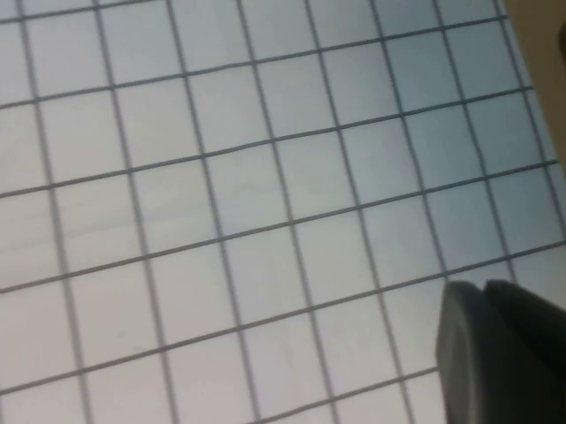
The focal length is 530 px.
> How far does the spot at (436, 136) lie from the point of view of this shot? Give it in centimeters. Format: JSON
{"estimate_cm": 32.5}
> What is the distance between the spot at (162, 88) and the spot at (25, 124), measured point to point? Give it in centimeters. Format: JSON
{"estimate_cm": 7.7}
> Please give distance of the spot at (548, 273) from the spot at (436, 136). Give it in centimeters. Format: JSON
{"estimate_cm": 10.4}
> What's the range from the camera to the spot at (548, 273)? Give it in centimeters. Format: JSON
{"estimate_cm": 31.7}
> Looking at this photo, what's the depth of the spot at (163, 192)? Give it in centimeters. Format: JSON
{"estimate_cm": 30.0}
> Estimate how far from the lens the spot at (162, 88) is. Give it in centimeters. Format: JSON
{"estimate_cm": 31.0}
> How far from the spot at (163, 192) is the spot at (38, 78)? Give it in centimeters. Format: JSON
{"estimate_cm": 9.5}
